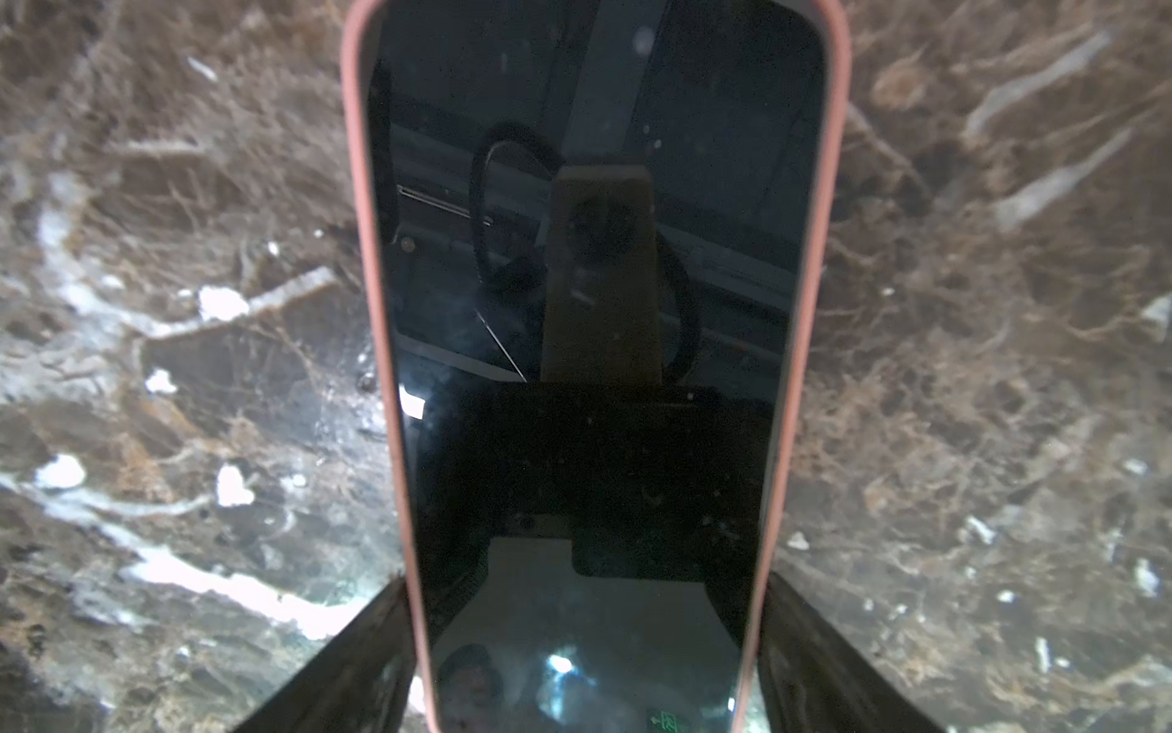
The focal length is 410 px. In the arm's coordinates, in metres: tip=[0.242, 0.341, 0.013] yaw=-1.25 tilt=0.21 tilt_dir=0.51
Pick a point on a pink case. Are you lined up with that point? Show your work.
Pink case: pixel (818, 254)
Spot straight below the gripper: (586, 598)
Offset right in the image: about 0.042 m
Offset up in the image: about 0.072 m
Image right, in the arm's axes = (cos(yaw), sin(yaw)) = (cos(-1.25), sin(-1.25)) = (0.315, -0.949)
Image up, in the arm's axes = (-sin(yaw), cos(yaw)) = (0.949, 0.315)
Move = offset right * image right + offset up * image up = 0.042 * (0.315, -0.949) + 0.072 * (0.949, 0.315) = (0.082, -0.017) m
Goal = tip + move = (0.242, 0.341) + (0.082, -0.017) = (0.324, 0.324) m
Distance to move = sqrt(0.082^2 + (-0.017)^2) = 0.084 m
Lined up (within 0.02 m)? 0.084 >= 0.02, so no
